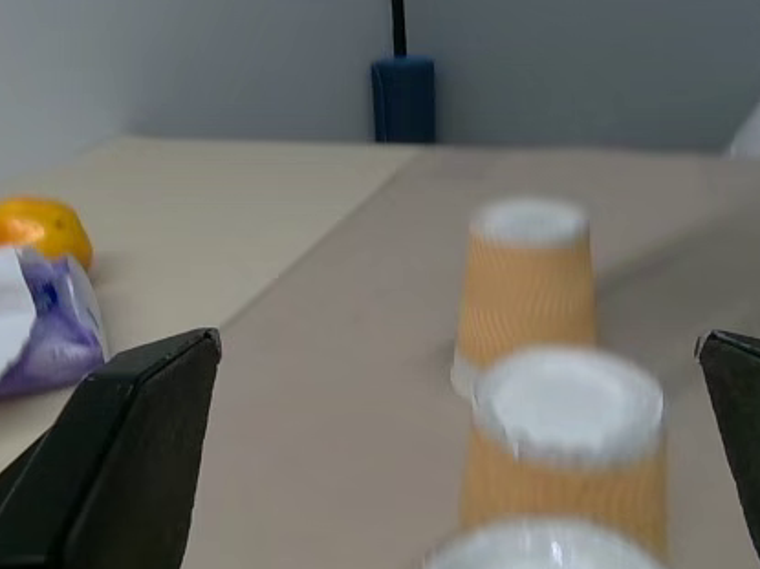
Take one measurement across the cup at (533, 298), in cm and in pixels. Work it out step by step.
True size ≈ 5.9 cm
Edge pixels: (462, 298), (594, 298)
Size in pixels = 594 - 462 = 132 px
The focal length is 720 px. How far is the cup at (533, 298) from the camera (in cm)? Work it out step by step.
Depth = focal length * true size / size in pixels = 720 * 5.9 / 132 = 32.2 cm
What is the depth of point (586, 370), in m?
0.205
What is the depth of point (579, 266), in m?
0.314
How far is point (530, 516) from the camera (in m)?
0.184
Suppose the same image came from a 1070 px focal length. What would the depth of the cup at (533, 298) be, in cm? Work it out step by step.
Depth = focal length * true size / size in pixels = 1070 * 5.9 / 132 = 47.8 cm
